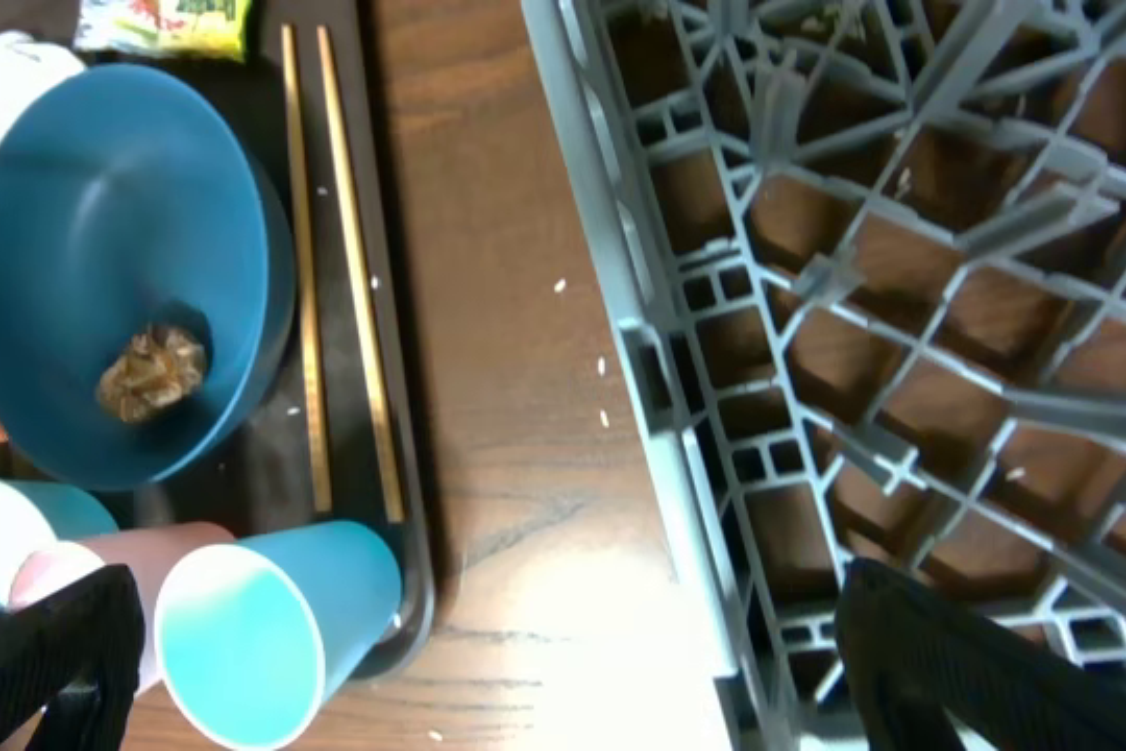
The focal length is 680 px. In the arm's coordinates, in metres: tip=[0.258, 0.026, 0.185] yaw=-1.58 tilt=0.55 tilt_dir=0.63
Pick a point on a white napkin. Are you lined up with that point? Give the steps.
White napkin: pixel (21, 65)
Going straight down, the gripper lands at: (662, 461)
Error right in the image ~ -0.351 m
Error up in the image ~ 0.210 m
Image right, in the arm's axes = (cos(yaw), sin(yaw)) = (cos(-1.58), sin(-1.58)) = (-0.009, -1.000)
Image up, in the arm's axes = (-sin(yaw), cos(yaw)) = (1.000, -0.009)
Move = error right * image right + error up * image up = -0.351 * (-0.009, -1.000) + 0.210 * (1.000, -0.009) = (0.213, 0.349) m
Goal = tip + move = (0.258, 0.026) + (0.213, 0.349) = (0.471, 0.375) m
Length of the move = sqrt(0.213**2 + 0.349**2) = 0.409 m
Lined up (within 0.02 m)? 0.409 >= 0.02, so no
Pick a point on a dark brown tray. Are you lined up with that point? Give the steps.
Dark brown tray: pixel (242, 489)
Going straight down, the gripper lands at: (662, 461)
Error right in the image ~ -0.212 m
Error up in the image ~ -0.024 m
Image right, in the arm's axes = (cos(yaw), sin(yaw)) = (cos(-1.58), sin(-1.58)) = (-0.009, -1.000)
Image up, in the arm's axes = (-sin(yaw), cos(yaw)) = (1.000, -0.009)
Move = error right * image right + error up * image up = -0.212 * (-0.009, -1.000) + (-0.024) * (1.000, -0.009) = (-0.022, 0.212) m
Goal = tip + move = (0.258, 0.026) + (-0.022, 0.212) = (0.236, 0.238) m
Length of the move = sqrt((-0.022)**2 + 0.212**2) = 0.213 m
Lined up (within 0.02 m)? 0.213 >= 0.02, so no
